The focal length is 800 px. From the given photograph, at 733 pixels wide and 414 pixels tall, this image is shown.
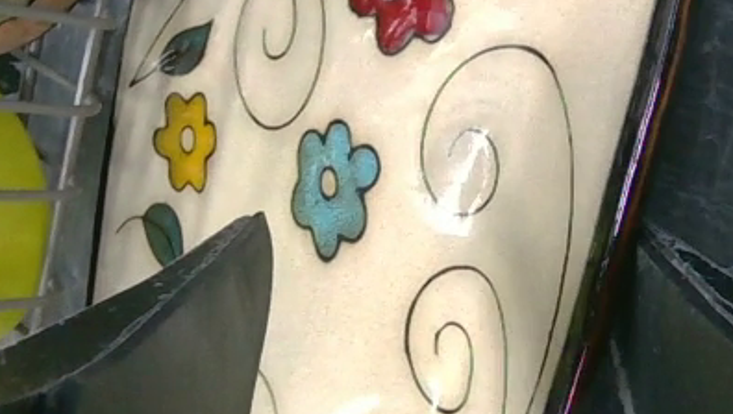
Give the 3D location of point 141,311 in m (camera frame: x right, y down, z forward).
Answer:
(-0.027, 0.012, 0.101)

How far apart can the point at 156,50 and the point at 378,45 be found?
0.09 metres

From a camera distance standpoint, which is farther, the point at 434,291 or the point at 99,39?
the point at 99,39

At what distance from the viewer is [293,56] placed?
0.637ft

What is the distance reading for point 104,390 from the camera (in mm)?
83

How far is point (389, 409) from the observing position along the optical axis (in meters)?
0.18

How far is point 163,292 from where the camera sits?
108 millimetres

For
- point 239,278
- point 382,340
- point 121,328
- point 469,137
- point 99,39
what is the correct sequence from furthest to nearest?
point 99,39 > point 382,340 > point 469,137 > point 239,278 > point 121,328

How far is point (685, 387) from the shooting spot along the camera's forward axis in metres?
0.10

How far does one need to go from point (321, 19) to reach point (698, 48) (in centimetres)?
8.7

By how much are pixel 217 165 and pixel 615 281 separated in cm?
11.8

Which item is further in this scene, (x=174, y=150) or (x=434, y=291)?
(x=174, y=150)

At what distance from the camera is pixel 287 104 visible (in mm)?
196

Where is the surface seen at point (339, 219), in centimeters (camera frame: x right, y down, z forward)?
(-0.6, 0.2, 18.4)

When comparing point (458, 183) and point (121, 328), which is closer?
point (121, 328)

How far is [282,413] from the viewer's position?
20.1 cm

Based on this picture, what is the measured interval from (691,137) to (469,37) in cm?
4.6

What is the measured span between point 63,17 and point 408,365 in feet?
0.49

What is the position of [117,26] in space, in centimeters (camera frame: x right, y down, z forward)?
(-8.3, -6.1, 27.3)

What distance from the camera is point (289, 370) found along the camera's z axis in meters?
0.20

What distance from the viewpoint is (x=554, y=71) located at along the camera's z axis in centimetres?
14.0

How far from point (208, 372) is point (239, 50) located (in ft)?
0.38

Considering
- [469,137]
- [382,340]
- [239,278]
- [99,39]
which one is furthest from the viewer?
[99,39]
